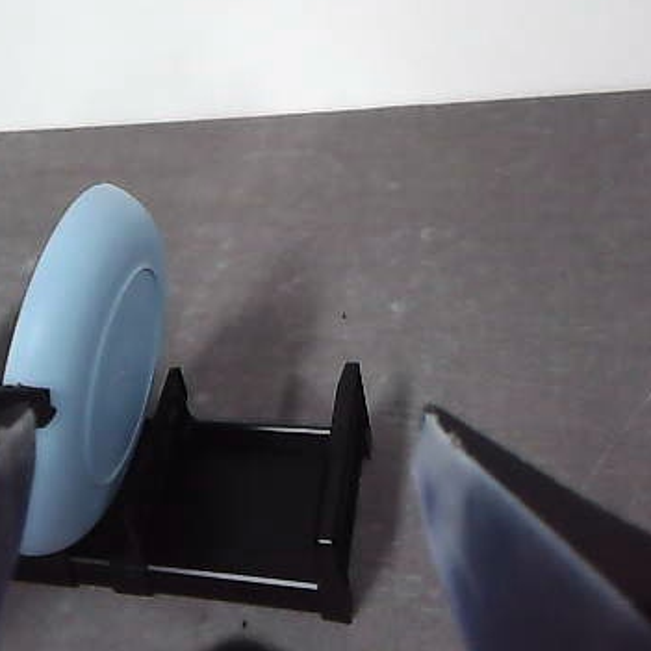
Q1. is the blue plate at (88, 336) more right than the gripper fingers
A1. nope

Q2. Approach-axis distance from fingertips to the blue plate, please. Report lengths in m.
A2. It's 0.230 meters.

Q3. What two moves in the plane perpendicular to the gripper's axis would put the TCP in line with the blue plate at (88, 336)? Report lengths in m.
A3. Go 0.063 meters to the left and 0.097 meters down.

